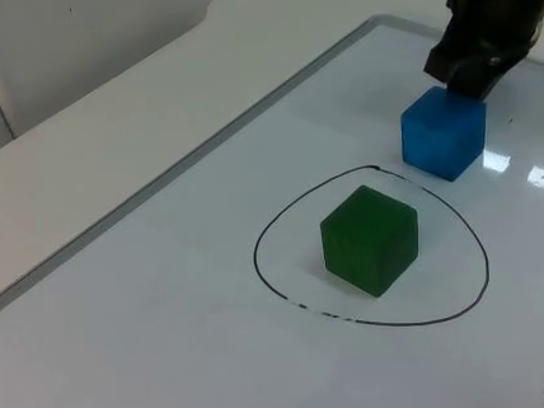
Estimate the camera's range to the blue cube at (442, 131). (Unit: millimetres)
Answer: About 596 mm
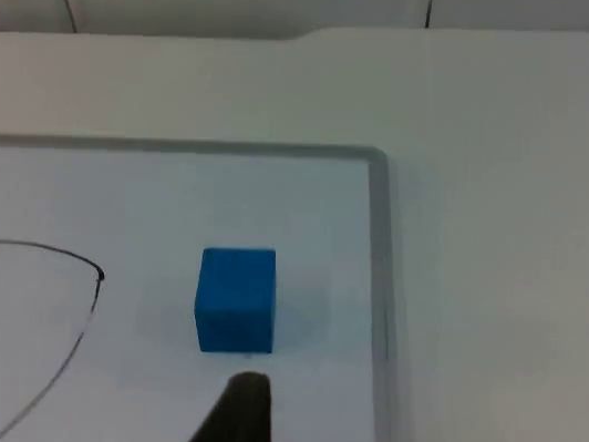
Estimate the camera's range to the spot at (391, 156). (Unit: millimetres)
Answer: About 598 mm
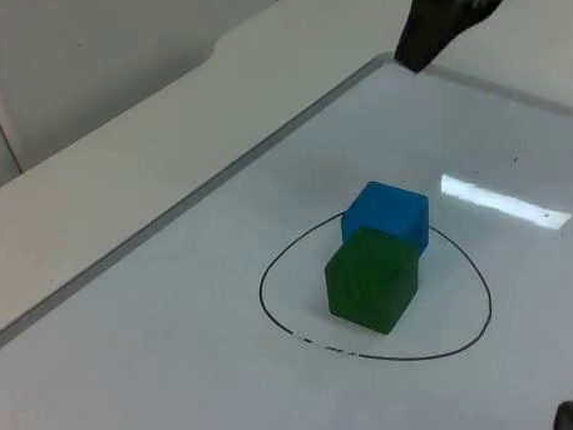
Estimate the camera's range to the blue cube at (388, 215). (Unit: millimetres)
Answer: About 558 mm
